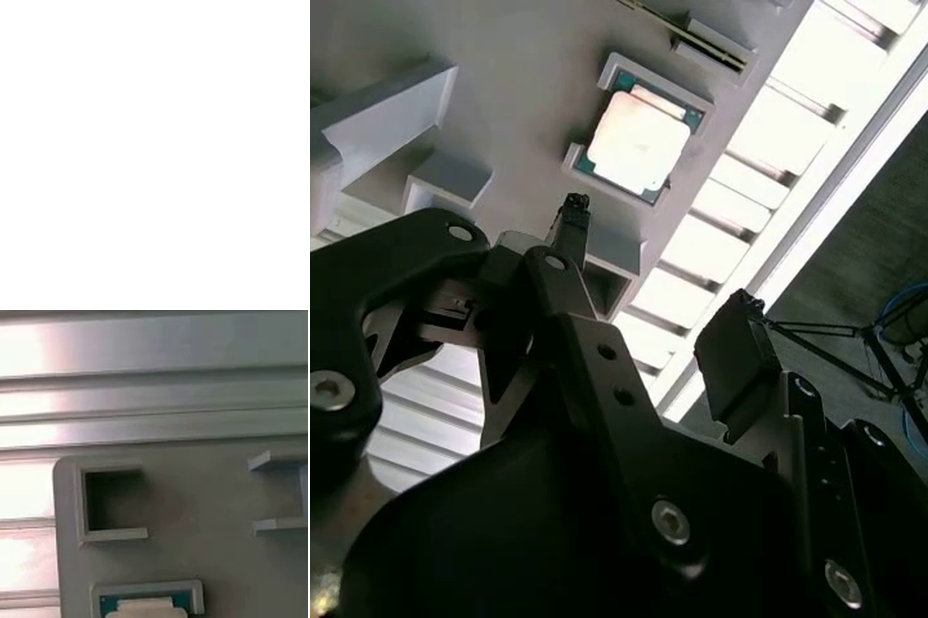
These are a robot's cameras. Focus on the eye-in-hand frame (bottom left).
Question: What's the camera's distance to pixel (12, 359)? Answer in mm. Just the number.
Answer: 314

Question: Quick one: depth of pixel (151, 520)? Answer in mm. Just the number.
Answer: 302

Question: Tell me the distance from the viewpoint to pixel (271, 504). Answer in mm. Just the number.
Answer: 308

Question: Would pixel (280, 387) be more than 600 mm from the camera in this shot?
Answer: No.

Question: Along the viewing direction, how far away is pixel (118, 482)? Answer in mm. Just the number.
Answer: 304

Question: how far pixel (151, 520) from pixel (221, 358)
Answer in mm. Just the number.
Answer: 101

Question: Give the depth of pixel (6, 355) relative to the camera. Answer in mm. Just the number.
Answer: 314

